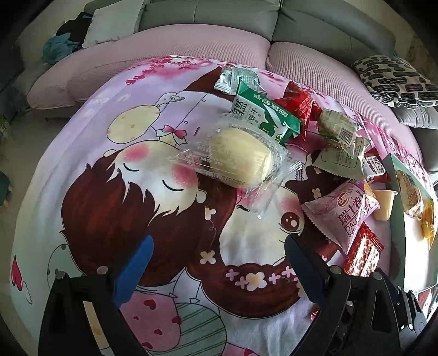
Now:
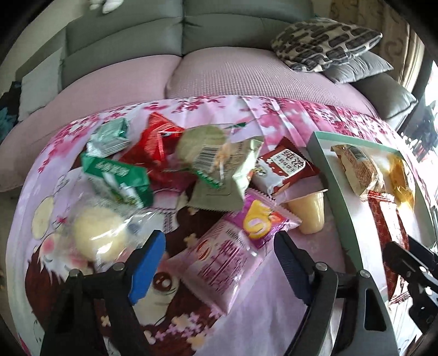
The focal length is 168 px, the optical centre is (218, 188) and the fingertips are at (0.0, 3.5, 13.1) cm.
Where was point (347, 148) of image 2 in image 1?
[406, 175]
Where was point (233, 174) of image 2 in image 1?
[358, 155]
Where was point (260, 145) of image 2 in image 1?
[367, 144]
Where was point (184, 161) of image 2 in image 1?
[329, 130]
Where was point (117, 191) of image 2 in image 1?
[274, 126]
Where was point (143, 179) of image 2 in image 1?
[297, 127]
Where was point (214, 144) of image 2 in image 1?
[348, 129]
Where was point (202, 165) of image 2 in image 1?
[344, 139]
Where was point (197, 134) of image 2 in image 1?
[334, 116]
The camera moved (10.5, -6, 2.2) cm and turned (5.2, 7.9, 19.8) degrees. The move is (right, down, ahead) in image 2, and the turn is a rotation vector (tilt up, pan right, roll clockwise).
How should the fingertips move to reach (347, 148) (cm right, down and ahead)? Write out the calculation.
Same point in image 1: (406, 175)
Lens distortion: too large to triangulate
Estimated depth: about 17.5 cm
Right of the camera: about 17.7 cm
Down from the camera: about -5.5 cm
From the fingertips = (right, down, depth) - fingertips = (17.7, -5.5, 17.5) - (0.0, 3.5, 13.1) = (17.7, -9.0, 4.4) cm
Between the fingers? no
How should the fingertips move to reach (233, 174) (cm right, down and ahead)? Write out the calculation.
Same point in image 1: (358, 155)
Lens distortion: too large to triangulate
Estimated depth: about 14.0 cm
Right of the camera = (x - centre x) * depth / focal length = (233 - 218) * 14.0 / 168 = 1.2 cm
Down from the camera = (y - centre y) * depth / focal length = (174 - 188) * 14.0 / 168 = -1.2 cm
From the fingertips = (right, down, depth) - fingertips = (1.2, -1.2, 14.0) - (0.0, 3.5, 13.1) = (1.2, -4.7, 0.9) cm
Between the fingers? no
